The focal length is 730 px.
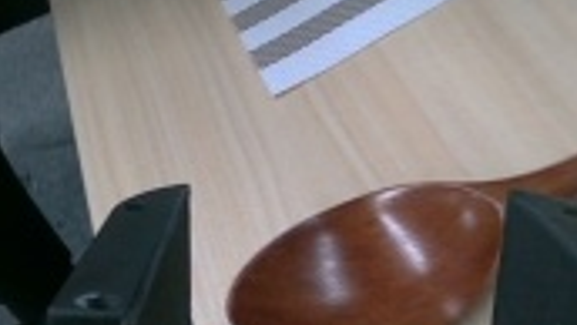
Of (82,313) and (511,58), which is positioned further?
(511,58)

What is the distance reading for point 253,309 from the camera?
0.171 m

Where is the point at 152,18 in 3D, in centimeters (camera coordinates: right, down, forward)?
(-5.3, -5.6, 28.5)

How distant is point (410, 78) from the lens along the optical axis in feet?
0.707

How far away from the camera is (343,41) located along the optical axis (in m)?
0.235

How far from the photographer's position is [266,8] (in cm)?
26.1

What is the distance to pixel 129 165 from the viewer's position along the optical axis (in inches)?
9.50

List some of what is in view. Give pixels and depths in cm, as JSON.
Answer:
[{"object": "glossy reddish-brown wooden spoon", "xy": [370, 273], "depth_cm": 17.0}]

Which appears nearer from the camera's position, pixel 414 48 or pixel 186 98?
pixel 414 48

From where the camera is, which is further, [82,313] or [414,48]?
[414,48]

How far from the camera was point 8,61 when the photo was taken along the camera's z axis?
60.04 inches

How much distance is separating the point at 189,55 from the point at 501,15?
0.355 ft

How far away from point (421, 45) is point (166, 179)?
89 mm

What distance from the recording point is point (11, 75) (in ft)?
4.871

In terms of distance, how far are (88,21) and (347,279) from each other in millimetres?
184

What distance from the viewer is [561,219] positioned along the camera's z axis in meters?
0.092

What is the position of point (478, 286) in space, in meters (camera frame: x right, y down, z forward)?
(0.042, 0.028, 0.163)

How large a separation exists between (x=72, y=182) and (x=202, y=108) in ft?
3.400
